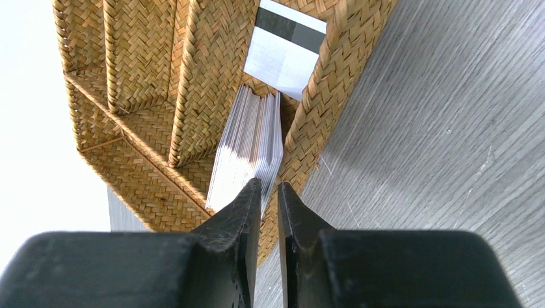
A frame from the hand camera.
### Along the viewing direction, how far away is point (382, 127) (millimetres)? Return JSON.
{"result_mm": 175}

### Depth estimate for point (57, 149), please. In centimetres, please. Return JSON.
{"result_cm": 40.7}

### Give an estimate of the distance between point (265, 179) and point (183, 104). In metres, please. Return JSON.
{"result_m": 0.082}

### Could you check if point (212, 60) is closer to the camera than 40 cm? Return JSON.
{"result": true}

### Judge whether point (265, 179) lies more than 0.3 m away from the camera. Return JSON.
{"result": false}

